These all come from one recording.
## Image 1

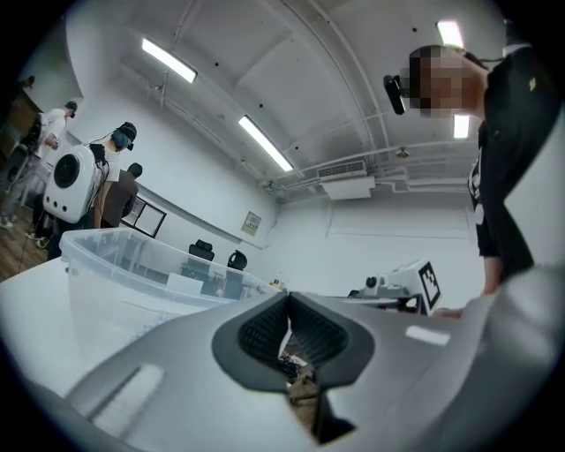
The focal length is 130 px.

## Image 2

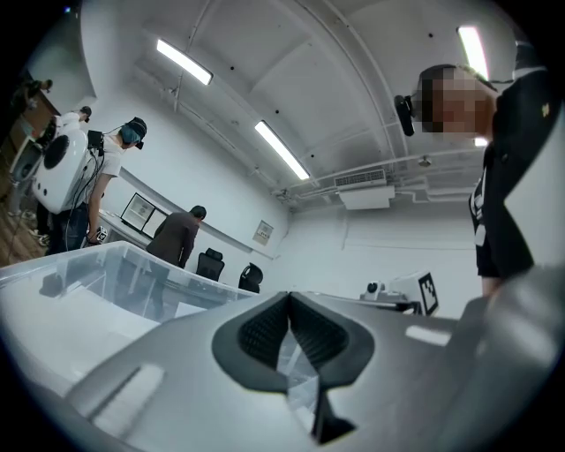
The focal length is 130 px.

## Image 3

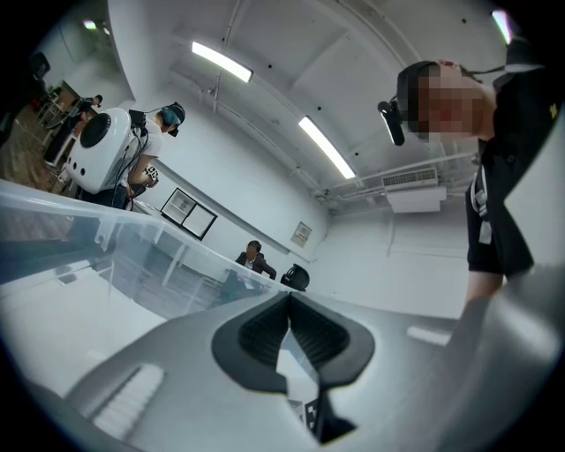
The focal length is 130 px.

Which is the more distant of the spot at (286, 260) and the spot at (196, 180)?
The spot at (286, 260)

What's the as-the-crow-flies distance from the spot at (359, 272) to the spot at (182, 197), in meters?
Approx. 3.44 metres

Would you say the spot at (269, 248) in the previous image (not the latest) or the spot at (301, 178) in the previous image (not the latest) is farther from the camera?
The spot at (269, 248) in the previous image (not the latest)

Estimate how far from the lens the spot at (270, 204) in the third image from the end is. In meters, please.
Approx. 3.92 metres

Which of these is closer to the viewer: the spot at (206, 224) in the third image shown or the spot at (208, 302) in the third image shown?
The spot at (208, 302) in the third image shown

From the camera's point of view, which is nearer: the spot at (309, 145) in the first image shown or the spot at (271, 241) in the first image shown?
The spot at (309, 145) in the first image shown

